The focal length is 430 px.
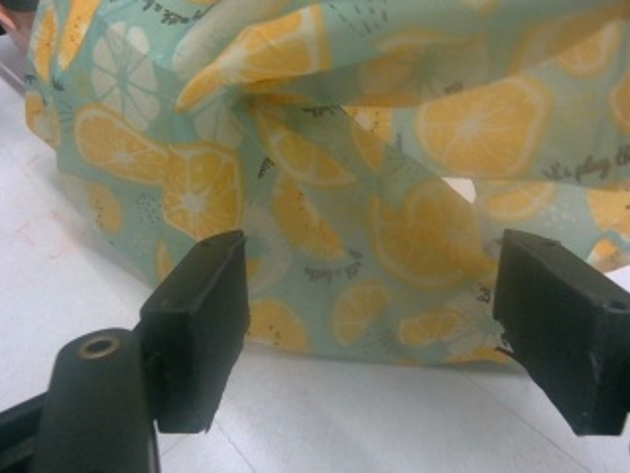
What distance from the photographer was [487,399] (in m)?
0.181

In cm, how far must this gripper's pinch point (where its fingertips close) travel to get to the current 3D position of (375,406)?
9.9

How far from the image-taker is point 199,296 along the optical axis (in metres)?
0.072

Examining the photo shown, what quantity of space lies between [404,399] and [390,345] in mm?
27

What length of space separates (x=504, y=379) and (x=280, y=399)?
0.327 feet

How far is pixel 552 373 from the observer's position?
0.254 ft

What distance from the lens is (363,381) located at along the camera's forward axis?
0.628 ft

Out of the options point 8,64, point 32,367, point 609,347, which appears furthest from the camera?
point 8,64

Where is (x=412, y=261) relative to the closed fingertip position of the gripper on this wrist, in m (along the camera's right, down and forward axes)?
(0.022, 0.003, 0.042)

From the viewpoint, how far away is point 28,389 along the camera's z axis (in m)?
0.205

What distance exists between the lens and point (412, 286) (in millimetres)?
160

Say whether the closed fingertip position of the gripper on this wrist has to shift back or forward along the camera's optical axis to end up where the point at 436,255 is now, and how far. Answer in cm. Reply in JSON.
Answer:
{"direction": "forward", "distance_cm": 3.8}

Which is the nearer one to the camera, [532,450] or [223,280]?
[223,280]

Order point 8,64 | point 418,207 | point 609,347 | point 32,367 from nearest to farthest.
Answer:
point 609,347 → point 418,207 → point 32,367 → point 8,64

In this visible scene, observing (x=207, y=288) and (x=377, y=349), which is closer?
(x=207, y=288)

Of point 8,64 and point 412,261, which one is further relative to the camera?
point 8,64

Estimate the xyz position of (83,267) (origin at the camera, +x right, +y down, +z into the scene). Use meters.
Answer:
(-0.134, 0.018, 0.253)

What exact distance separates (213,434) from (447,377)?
10.5 cm

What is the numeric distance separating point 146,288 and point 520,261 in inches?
8.04

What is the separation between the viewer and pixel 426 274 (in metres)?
0.156

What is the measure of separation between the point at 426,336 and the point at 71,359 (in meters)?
0.136

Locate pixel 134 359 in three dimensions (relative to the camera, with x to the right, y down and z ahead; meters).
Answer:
(-0.026, 0.018, 0.062)

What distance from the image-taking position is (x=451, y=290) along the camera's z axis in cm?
15.6

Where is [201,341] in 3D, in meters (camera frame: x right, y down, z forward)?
(-0.018, 0.017, 0.071)

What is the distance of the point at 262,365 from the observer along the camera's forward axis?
201 millimetres

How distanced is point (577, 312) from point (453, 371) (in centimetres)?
13.1

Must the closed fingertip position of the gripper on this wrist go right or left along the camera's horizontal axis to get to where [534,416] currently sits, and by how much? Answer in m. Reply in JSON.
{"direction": "right", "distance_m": 0.078}
